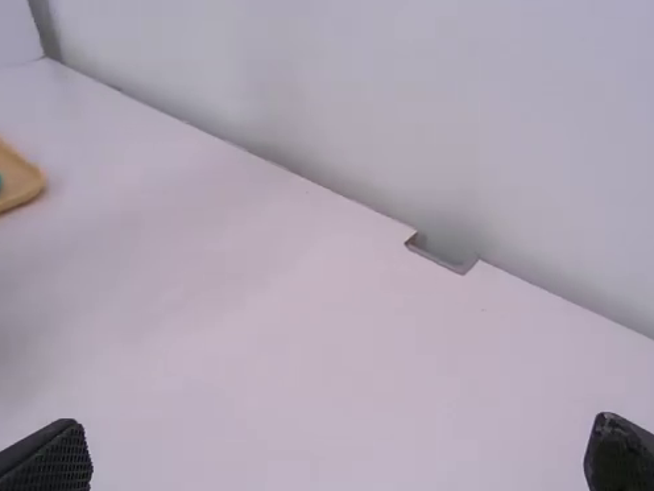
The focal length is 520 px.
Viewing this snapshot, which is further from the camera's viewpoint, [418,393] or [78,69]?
[78,69]

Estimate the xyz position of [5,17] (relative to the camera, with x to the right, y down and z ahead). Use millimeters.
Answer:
(-481, -341, 779)

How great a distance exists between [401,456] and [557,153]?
257 mm

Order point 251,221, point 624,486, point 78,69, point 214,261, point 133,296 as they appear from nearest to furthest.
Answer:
point 624,486 < point 133,296 < point 214,261 < point 251,221 < point 78,69

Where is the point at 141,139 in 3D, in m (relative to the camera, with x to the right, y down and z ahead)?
(-0.226, -0.129, 0.634)

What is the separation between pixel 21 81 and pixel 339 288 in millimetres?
640

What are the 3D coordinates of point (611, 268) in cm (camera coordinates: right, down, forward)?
(23.1, 1.9, 41.5)

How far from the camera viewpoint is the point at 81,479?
9.2cm

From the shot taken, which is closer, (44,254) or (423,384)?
(423,384)

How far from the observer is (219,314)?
0.403 metres

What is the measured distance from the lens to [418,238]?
1.676ft

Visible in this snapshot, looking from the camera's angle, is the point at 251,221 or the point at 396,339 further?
the point at 251,221

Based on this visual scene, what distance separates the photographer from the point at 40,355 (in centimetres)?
36.6

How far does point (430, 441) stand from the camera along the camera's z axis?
0.321m

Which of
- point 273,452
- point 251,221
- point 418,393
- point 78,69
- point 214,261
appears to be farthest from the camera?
point 78,69

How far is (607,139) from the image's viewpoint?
0.373m

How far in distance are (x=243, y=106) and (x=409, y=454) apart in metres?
0.450

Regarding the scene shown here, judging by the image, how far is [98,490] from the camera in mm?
291

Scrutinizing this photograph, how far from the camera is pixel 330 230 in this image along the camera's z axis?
0.496 metres

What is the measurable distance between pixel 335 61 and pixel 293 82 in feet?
0.213

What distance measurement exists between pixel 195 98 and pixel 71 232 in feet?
0.886

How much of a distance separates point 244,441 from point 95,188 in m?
0.347

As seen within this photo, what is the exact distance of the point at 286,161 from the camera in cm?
61.3
